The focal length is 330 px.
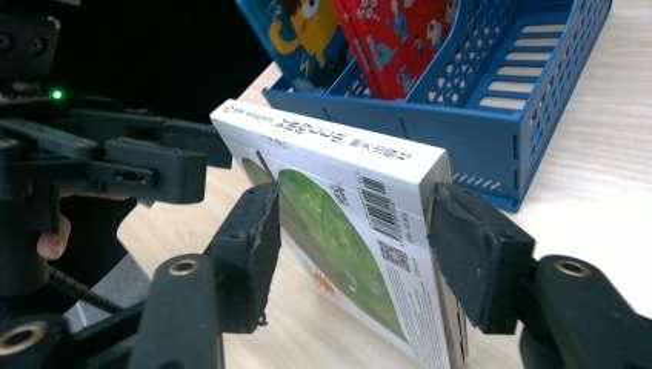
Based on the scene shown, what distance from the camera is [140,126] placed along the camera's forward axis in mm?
190

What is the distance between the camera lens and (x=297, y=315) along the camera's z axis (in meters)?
0.287

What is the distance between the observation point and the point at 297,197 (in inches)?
6.49

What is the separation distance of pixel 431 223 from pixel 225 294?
0.189 feet

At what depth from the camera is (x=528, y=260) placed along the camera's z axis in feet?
0.215

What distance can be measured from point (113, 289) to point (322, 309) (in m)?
1.487

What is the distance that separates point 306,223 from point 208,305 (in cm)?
13.2

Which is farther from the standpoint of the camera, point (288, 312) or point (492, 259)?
point (288, 312)

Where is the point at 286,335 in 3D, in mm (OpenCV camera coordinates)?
(-32, 127, 280)

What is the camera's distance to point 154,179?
0.461ft

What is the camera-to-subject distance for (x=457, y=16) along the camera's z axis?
28.4 centimetres

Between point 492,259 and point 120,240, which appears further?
point 120,240

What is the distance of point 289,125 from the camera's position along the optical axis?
0.138m

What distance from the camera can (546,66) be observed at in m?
0.219

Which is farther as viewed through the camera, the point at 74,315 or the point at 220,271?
the point at 74,315

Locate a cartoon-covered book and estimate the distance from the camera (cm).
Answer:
(308,29), 36.1 cm

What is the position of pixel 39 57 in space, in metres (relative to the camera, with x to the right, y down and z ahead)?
(-0.150, -0.067, 0.174)

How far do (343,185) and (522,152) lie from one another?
166 mm
